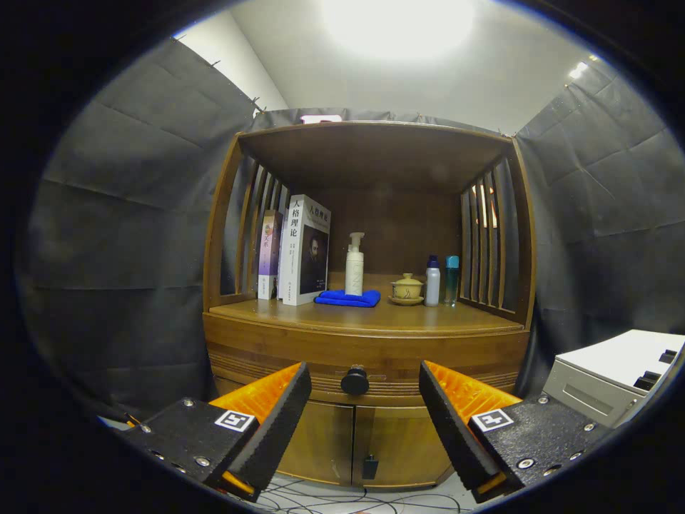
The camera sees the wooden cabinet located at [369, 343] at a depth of 29cm.
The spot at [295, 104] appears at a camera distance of 223cm.
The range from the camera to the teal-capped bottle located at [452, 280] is 54cm.
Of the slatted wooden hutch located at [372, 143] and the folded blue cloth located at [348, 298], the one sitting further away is the folded blue cloth.
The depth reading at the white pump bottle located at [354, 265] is 57cm.
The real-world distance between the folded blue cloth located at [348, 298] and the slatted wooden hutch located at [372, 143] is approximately 38cm.
